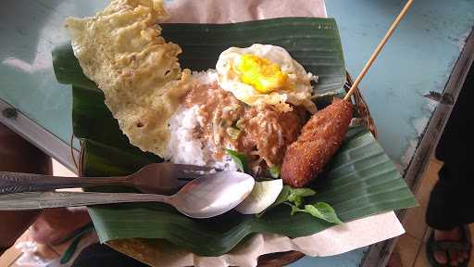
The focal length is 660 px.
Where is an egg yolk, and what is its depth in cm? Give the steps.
Location: (261, 73)
Edge pixels: (239, 63), (284, 84)
Size in pixels = sqrt((284 - 239)^2 + (84 - 63)^2) = 50 px
Actual size ≈ 4.1 cm
Depth = focal length * actual size / size in pixels = 660 * 4.1 / 50 = 54.1 cm
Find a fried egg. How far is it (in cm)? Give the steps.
Location: (265, 77)
Edge pixels: (218, 61), (311, 92)
Size in pixels = sqrt((311 - 218)^2 + (92 - 61)^2) = 98 px
Actual size ≈ 8.2 cm
Depth = focal length * actual size / size in pixels = 660 * 8.2 / 98 = 55.2 cm
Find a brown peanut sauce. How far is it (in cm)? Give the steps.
Location: (244, 125)
Edge pixels: (184, 103), (292, 142)
Size in pixels = sqrt((292 - 184)^2 + (142 - 103)^2) = 115 px
Actual size ≈ 9.3 cm
Depth = focal length * actual size / size in pixels = 660 * 9.3 / 115 = 53.4 cm
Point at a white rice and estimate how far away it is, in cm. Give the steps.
Location: (187, 139)
Edge pixels: (193, 73), (195, 164)
Size in pixels = sqrt((195 - 193)^2 + (164 - 73)^2) = 91 px
Actual size ≈ 7.6 cm
Depth = focal length * actual size / size in pixels = 660 * 7.6 / 91 = 55.1 cm
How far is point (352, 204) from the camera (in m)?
0.49
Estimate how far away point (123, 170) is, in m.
0.54
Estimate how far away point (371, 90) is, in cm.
61.0
